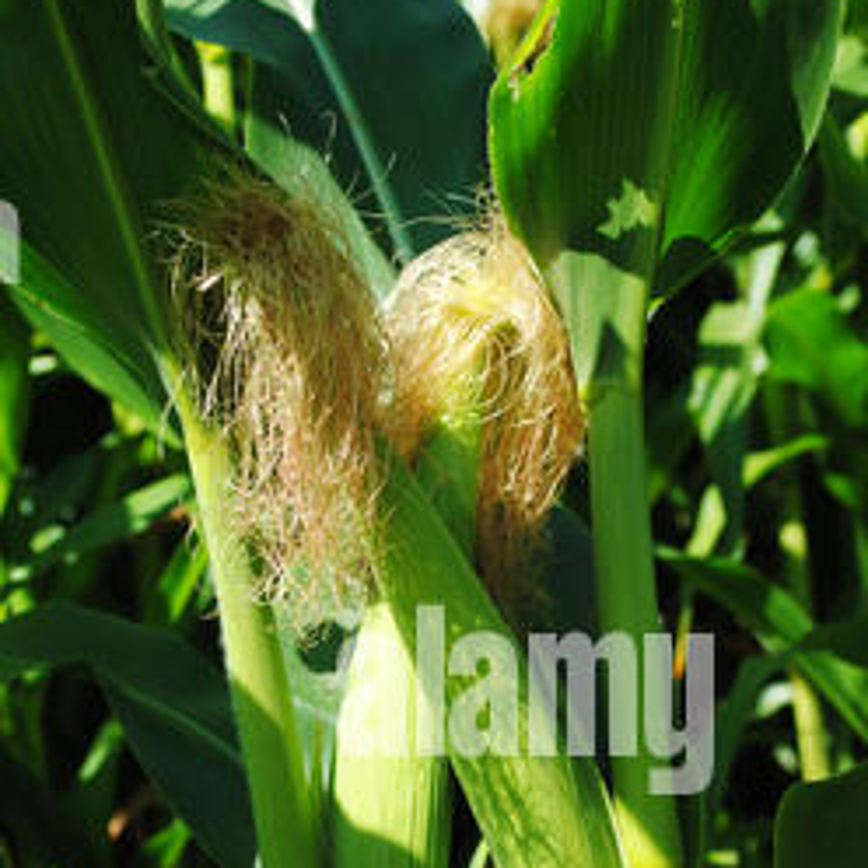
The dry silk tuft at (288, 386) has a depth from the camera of 0.877 m.
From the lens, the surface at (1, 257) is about 0.906 m away.
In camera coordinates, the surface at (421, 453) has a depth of 0.920 m.
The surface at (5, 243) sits 0.899 m from the camera.
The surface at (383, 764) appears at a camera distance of 0.907 m.
